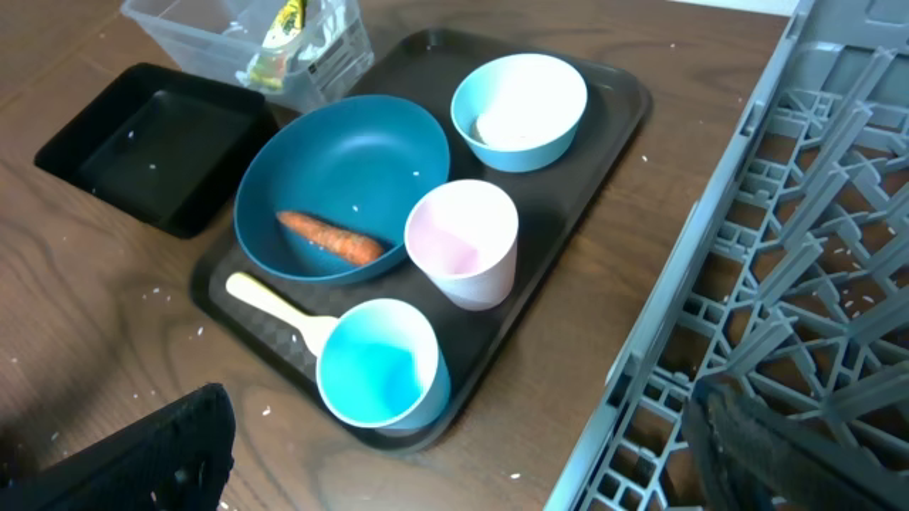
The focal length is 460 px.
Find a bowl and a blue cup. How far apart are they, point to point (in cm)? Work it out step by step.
Bowl: pixel (345, 169), depth ≈ 46.8 cm
Blue cup: pixel (384, 381), depth ≈ 33.7 cm
Offset across the image ≈ 18.8 cm
Depth offset = 46.8 − 33.7 = 13.1 cm
Total distance = √(offset across the image² + depth offset²) = √(18.8² + 13.1²) = 22.9 cm
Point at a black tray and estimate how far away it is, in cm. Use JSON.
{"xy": [433, 58], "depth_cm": 53.8}
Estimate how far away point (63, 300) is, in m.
0.48
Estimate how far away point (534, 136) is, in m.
0.43
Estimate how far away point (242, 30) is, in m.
0.67
